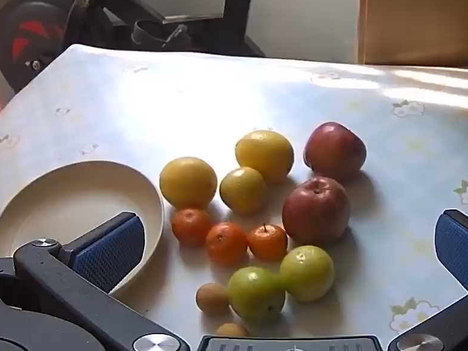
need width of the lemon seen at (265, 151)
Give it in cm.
6.0

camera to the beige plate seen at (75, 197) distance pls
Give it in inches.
18.2

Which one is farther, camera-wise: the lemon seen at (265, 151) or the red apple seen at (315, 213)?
lemon

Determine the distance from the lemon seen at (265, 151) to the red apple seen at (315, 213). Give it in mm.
98

